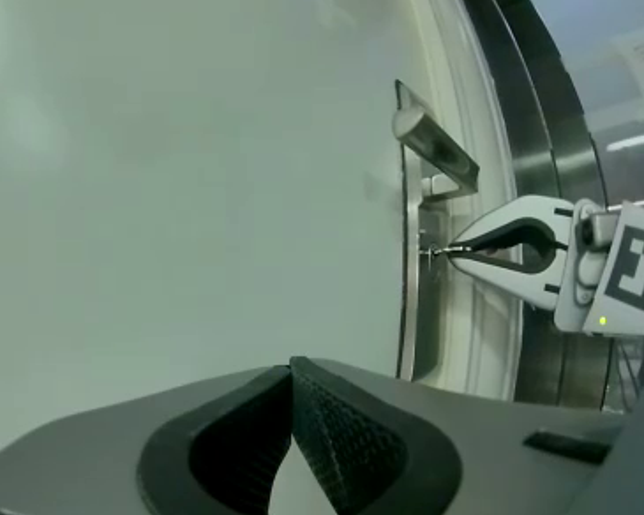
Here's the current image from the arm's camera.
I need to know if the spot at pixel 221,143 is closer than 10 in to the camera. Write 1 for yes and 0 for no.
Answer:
1
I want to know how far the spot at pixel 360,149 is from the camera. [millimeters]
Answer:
222 mm.
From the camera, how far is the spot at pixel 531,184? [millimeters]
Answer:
500 mm.
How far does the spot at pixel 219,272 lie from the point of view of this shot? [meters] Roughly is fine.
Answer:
0.14 m.
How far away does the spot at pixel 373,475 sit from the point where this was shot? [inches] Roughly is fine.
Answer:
3 in.
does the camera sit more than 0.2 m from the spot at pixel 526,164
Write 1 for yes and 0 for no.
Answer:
1
